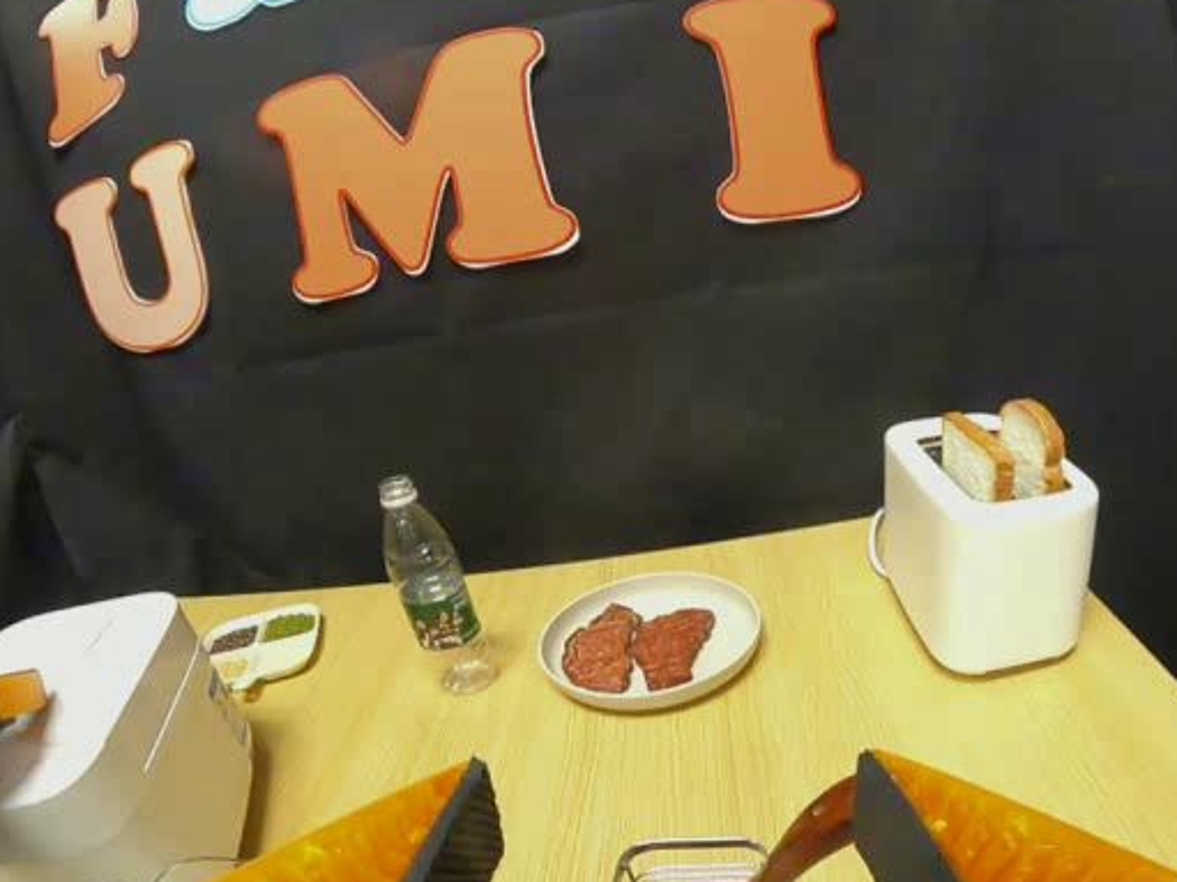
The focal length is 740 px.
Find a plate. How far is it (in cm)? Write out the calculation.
Pixel: (659, 592)
Opposite edges: (541, 669), (760, 615)
Apparent span = √((760 - 541)² + (669 - 615)²) = 226 px
True span ≈ 20.1 cm
Depth = focal length · true span / apparent span = 740 · 20.1 / 226 = 65.8 cm
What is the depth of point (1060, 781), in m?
0.365
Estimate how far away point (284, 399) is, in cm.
86.5
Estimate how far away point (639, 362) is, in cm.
82.8
